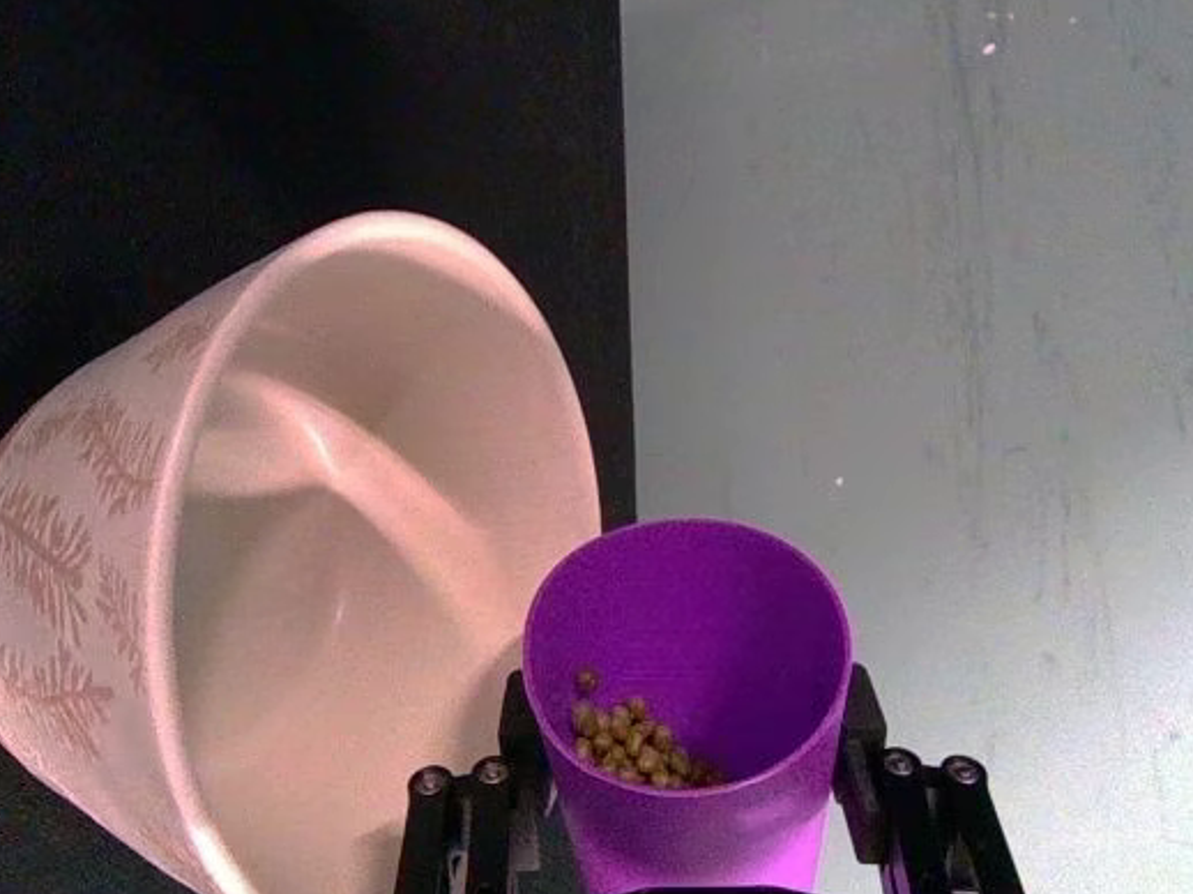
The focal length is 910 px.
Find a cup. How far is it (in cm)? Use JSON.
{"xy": [254, 551], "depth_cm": 21.5}
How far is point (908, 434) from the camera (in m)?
0.680
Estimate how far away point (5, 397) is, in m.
0.176
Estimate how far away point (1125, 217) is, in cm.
63.9
